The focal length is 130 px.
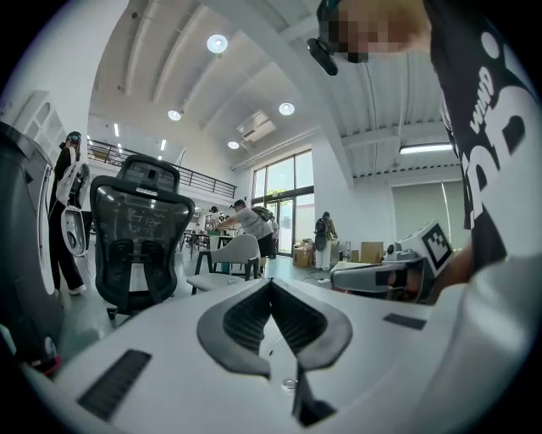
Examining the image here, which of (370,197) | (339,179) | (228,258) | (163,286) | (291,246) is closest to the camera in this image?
(163,286)

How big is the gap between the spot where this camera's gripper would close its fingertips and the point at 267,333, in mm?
375

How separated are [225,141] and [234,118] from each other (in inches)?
55.61

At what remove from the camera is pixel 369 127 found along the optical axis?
1.561 m

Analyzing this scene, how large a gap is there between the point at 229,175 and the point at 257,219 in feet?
16.763

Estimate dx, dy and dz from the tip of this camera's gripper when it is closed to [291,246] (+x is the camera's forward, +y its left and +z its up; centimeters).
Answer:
(449.0, -78.1, -105.1)

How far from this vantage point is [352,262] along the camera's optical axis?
3168 millimetres

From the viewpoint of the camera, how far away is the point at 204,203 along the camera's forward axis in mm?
5311

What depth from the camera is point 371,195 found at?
308.3 centimetres

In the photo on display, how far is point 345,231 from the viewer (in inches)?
134.96

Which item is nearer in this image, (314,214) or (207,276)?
(207,276)

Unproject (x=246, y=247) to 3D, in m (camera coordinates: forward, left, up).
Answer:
(1.105, 0.216, -0.281)

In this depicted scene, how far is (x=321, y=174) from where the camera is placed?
4027mm

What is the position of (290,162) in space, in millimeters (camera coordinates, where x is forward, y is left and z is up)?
(5056, -858, 2258)

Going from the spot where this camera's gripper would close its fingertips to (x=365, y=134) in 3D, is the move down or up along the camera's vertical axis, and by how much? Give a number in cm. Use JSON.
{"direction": "up", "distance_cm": 145.8}

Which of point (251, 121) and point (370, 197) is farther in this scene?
point (251, 121)

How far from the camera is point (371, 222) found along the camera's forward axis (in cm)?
302.5

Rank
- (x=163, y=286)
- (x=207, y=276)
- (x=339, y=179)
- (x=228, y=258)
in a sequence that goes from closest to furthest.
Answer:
1. (x=163, y=286)
2. (x=207, y=276)
3. (x=228, y=258)
4. (x=339, y=179)

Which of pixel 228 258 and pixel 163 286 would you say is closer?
pixel 163 286

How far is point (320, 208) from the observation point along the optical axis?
3.953 m

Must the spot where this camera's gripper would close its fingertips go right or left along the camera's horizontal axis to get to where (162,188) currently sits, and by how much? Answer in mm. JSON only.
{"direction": "left", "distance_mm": 506}

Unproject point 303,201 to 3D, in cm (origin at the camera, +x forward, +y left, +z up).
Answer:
(458.4, -122.2, 55.4)

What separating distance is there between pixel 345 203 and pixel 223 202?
509.2 cm

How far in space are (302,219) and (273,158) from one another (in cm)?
283.3

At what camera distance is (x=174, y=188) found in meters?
0.565

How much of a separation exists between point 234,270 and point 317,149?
182.79 inches

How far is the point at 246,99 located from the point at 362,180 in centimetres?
461.7
